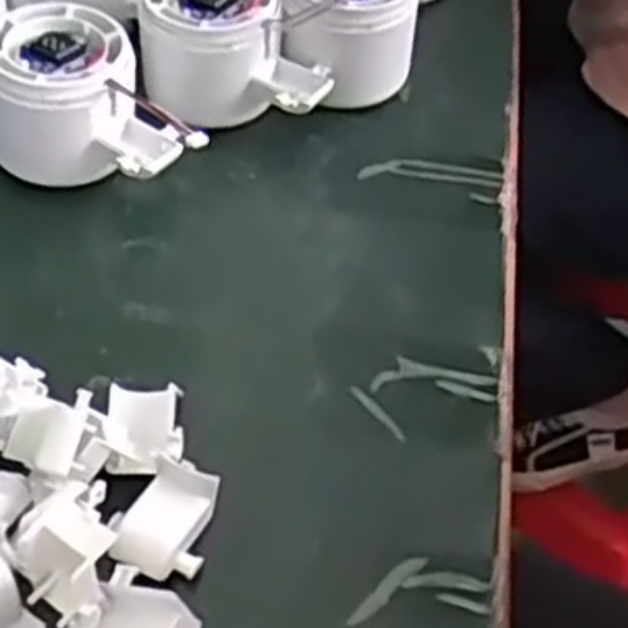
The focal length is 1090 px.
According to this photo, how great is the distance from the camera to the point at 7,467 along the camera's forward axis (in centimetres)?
33.6

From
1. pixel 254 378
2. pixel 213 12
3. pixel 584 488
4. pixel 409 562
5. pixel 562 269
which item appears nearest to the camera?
pixel 409 562

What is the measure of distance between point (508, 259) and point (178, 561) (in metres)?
0.18

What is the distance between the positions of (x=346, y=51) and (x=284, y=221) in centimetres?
8.0

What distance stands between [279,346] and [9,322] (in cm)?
9.6

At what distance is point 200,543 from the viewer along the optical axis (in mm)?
328

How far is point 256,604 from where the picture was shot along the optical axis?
319 mm

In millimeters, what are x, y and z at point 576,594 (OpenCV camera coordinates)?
(117, 125, 498)

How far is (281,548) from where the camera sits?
332 millimetres

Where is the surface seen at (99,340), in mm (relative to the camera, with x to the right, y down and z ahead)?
(-74, 9, 378)

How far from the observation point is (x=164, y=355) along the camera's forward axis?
0.38 metres

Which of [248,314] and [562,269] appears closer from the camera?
[248,314]

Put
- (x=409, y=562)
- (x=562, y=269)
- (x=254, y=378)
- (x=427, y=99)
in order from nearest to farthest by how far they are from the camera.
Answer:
(x=409, y=562), (x=254, y=378), (x=427, y=99), (x=562, y=269)

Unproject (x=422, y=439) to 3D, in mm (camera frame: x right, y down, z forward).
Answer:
(36, 41, 361)

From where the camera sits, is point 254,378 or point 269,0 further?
point 269,0

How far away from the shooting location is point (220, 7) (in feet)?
1.42

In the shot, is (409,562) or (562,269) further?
(562,269)

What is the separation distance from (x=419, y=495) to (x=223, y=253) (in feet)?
0.40

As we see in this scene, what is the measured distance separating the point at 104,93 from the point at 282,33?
0.08 meters

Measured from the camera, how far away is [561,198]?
0.77 meters

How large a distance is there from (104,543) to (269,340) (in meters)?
0.11

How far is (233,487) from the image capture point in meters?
0.34

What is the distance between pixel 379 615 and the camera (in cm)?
31.9
